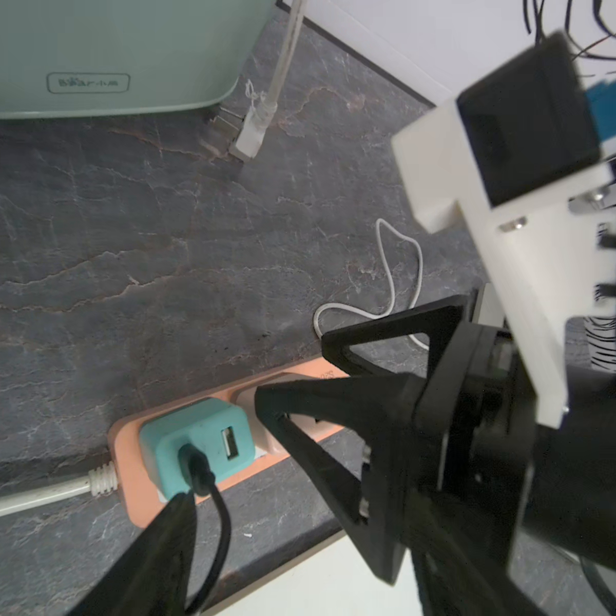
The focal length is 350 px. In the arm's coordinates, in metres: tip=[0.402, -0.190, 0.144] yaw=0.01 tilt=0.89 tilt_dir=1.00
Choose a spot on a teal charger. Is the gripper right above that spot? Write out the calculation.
Teal charger: at (209, 424)
Where the gripper would land: (213, 467)
Error right in the picture ≈ 0.002 m
Error up in the picture ≈ 0.016 m
Picture right, in the arm's axes = (cos(yaw), sin(yaw)) = (cos(0.01), sin(0.01)) = (1.000, 0.010)
Picture up, in the arm's axes = (-sin(yaw), cos(yaw)) = (-0.010, 1.000)
Move = error right × picture right + error up × picture up = 0.002 × (1.000, 0.010) + 0.016 × (-0.010, 1.000) = (0.002, 0.016) m
Goal = tip + move = (0.402, -0.190) + (0.002, 0.016) = (0.404, -0.174) m
Length of the move = √(0.002² + 0.016²) = 0.016 m
Lined up (within 0.02 m)? 0.016 < 0.02, so yes
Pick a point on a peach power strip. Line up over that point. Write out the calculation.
Peach power strip: at (141, 499)
Where the gripper would land: (213, 467)
Error right in the picture ≈ -0.018 m
Error up in the picture ≈ -0.019 m
Picture right, in the arm's axes = (cos(yaw), sin(yaw)) = (cos(0.01), sin(0.01)) = (1.000, 0.010)
Picture up, in the arm's axes = (-sin(yaw), cos(yaw)) = (-0.010, 1.000)
Move = error right × picture right + error up × picture up = -0.018 × (1.000, 0.010) + (-0.019) × (-0.010, 1.000) = (-0.018, -0.019) m
Goal = tip + move = (0.402, -0.190) + (-0.018, -0.019) = (0.384, -0.209) m
Length of the move = √((-0.018)² + (-0.019)²) = 0.026 m
Lined up before the move (within 0.02 m)? 0.026 ≥ 0.02, so no
